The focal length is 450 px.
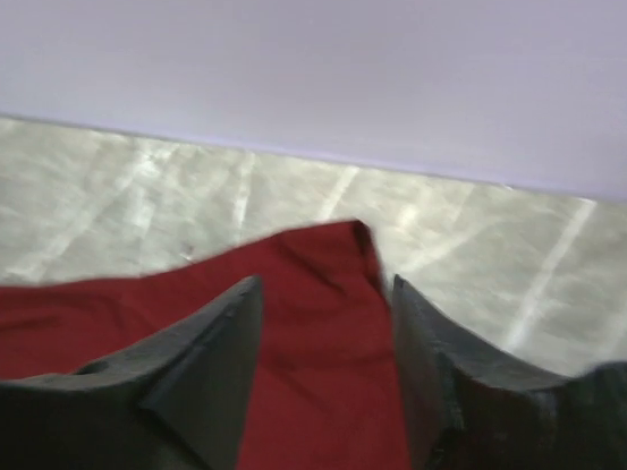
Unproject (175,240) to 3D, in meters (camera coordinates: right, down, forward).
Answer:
(-0.113, 0.005, 0.374)

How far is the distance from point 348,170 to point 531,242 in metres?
0.13

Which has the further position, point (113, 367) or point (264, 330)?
point (264, 330)

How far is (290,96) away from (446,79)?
121 mm

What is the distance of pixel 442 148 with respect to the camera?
28.5cm

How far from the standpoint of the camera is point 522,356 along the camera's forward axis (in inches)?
9.45

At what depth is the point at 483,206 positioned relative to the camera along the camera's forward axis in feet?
0.88

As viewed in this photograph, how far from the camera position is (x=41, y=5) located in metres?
0.50

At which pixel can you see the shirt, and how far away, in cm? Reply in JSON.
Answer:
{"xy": [140, 316], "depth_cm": 36.1}

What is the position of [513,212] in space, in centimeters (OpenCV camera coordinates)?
(11.9, -1.4, 25.9)

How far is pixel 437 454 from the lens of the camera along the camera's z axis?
79mm

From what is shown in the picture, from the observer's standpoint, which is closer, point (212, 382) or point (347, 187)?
point (212, 382)

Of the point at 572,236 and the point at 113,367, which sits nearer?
the point at 113,367

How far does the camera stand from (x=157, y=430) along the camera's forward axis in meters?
0.07

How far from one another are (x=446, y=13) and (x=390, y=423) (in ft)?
0.89

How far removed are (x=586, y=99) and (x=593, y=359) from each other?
5.86 inches

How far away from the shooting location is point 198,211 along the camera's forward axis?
370mm

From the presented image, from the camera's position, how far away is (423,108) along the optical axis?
0.30 meters
